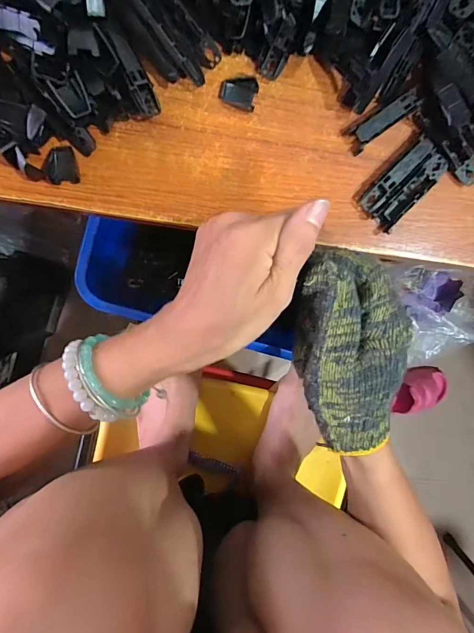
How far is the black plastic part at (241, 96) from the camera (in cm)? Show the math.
Opposite edges: (218, 92), (258, 92)
Real span: about 2.7 cm
Span in pixels = 258 - 218 = 40 px
Focal length: about 370 px
Depth = focal length * real span / span in pixels = 370 * 2.7 / 40 = 25.0 cm
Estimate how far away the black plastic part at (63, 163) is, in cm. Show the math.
Opposite edges: (60, 146), (60, 185)
Real span: about 2.5 cm
Span in pixels = 185 - 146 = 39 px
Depth = focal length * real span / span in pixels = 370 * 2.5 / 39 = 23.7 cm
